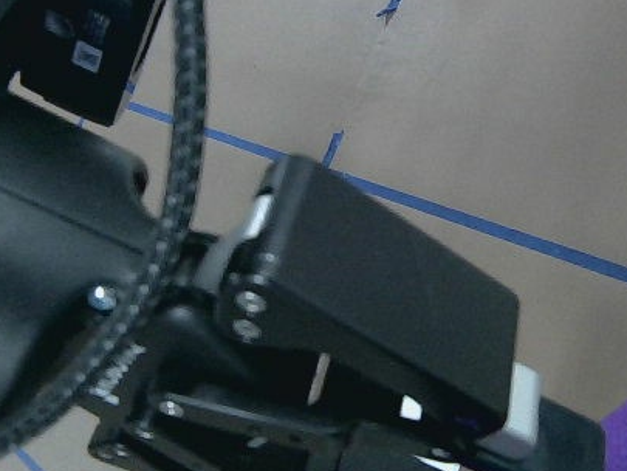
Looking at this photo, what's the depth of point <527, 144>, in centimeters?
54.0 cm
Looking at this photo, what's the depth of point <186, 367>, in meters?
0.157 m
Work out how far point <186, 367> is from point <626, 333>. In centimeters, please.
38.4 cm
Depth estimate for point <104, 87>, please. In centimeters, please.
20.4 cm
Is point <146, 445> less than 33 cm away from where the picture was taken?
yes
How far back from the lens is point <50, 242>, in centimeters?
13.7 cm
